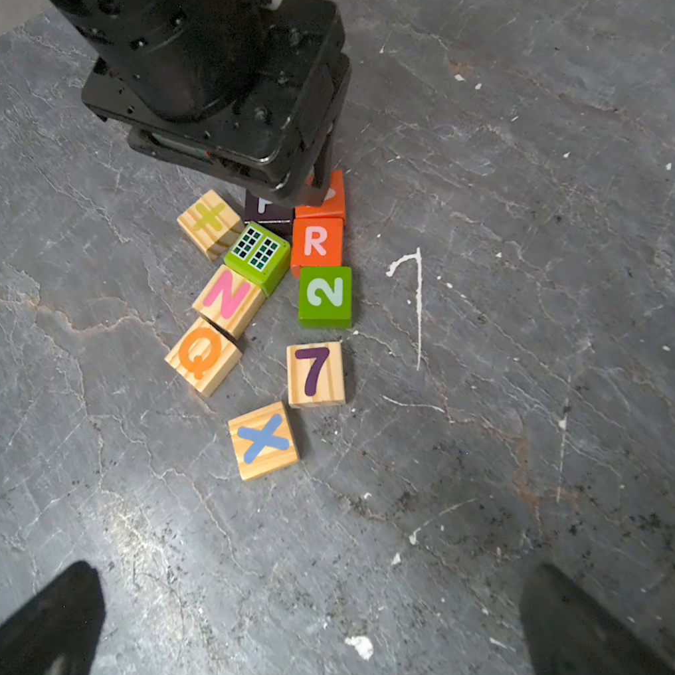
required jaw opening for the orange block seen at column 317, row 234: 3 cm
width (the green cube seen at column 326, row 282): 3 cm
camera-to-orange block seen at column 317, row 234 distance: 26 cm
the green cube seen at column 326, row 282 camera distance: 25 cm
